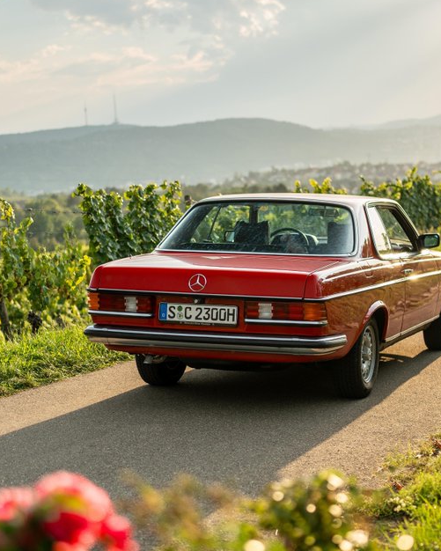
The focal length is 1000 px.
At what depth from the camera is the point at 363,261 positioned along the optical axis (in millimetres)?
7970

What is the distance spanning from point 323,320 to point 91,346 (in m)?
3.67

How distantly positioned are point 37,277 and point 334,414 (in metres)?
7.86

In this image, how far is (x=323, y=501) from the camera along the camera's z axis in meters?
2.88

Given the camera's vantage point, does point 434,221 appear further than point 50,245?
Yes

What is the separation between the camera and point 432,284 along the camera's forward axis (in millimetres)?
9758

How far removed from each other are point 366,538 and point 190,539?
3.38 feet

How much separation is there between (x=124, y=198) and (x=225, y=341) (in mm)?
8514

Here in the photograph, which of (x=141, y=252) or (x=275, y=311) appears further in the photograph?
(x=141, y=252)

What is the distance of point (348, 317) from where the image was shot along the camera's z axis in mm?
7511

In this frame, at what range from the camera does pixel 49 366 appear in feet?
31.1

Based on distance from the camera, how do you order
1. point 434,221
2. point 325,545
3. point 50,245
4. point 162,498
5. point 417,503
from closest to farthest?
point 162,498, point 325,545, point 417,503, point 50,245, point 434,221

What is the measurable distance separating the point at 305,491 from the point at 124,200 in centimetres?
1283

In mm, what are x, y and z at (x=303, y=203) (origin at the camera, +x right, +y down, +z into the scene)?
(702, -609, 8429)

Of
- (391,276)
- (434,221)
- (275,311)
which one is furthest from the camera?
(434,221)

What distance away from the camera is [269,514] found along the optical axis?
2807mm

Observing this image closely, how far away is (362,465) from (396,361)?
3835 mm

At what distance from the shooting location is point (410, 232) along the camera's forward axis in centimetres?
970

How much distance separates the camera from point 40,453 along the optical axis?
639 centimetres

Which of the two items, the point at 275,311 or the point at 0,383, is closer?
the point at 275,311

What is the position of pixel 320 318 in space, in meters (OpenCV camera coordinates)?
(0.72, 0.31, 7.15)

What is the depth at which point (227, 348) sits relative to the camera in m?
7.24

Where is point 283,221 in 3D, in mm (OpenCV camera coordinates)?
(532, -454, 8334)
